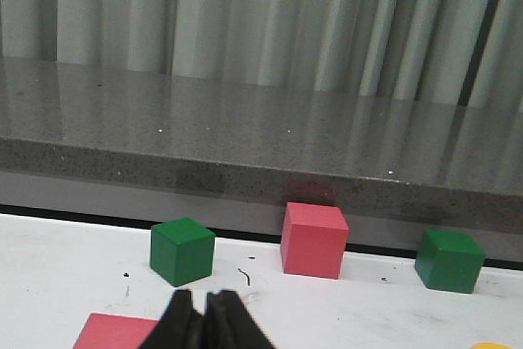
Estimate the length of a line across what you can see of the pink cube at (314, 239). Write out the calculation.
True span: about 8.0 cm
Edges: (310, 275), (318, 205)
Span in pixels = sqrt((318 - 310)^2 + (275 - 205)^2) = 70 px
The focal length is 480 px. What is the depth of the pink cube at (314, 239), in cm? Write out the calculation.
Distance = focal length * true span / span in pixels = 480 * 8.0 / 70 = 54.9 cm
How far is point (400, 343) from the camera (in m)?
0.430
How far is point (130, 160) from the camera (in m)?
0.563
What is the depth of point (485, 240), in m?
0.570
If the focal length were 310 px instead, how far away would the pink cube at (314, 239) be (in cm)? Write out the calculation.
Distance = focal length * true span / span in pixels = 310 * 8.0 / 70 = 35.4 cm
